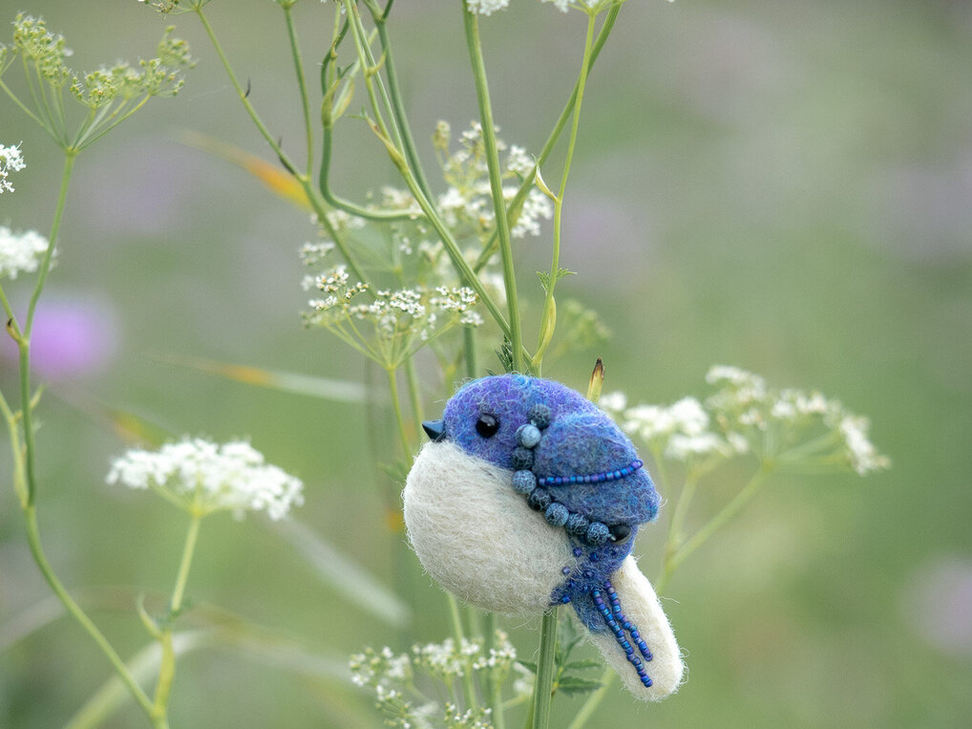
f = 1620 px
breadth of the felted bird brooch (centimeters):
5
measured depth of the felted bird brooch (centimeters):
33
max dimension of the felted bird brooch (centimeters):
7
